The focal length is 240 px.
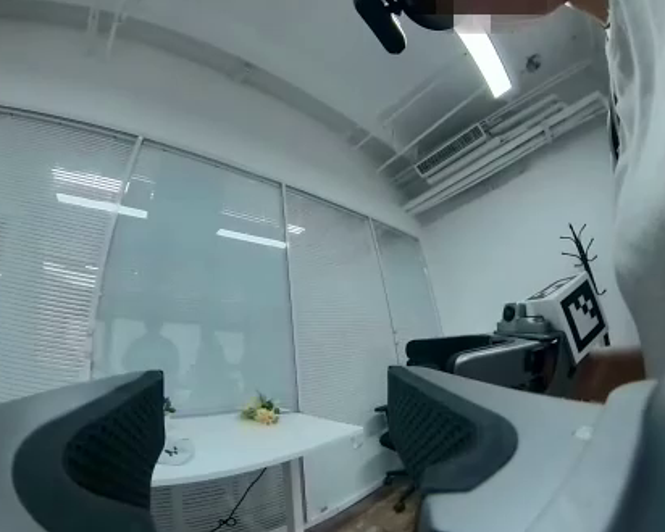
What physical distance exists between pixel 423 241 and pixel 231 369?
2976 mm

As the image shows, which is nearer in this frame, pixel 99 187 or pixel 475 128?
pixel 99 187

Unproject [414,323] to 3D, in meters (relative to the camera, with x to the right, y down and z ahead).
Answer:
(0.846, 0.591, 2.484)

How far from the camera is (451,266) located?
3028mm

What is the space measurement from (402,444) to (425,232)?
358.5 centimetres

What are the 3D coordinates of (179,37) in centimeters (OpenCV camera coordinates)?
(-124.3, -200.9, 131.6)

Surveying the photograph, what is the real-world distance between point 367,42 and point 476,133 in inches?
57.35

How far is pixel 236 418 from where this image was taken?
0.960m

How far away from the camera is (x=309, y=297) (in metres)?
1.636

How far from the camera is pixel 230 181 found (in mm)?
1484

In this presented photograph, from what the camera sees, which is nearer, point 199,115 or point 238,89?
point 199,115

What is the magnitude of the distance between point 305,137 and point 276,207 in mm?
1061

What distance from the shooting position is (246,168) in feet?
5.210

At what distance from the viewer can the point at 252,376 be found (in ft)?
3.914

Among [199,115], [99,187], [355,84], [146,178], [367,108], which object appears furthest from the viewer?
[367,108]

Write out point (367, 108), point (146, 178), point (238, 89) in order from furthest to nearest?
point (367, 108), point (238, 89), point (146, 178)

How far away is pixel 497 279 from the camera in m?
2.620

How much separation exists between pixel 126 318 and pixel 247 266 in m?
0.719

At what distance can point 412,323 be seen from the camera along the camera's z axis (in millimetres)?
2460

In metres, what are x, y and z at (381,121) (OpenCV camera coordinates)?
(0.615, -1.650, 2.547)

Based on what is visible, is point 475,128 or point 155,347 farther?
point 475,128

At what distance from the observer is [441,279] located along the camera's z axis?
121.32 inches

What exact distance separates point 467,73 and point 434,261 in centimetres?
227.5
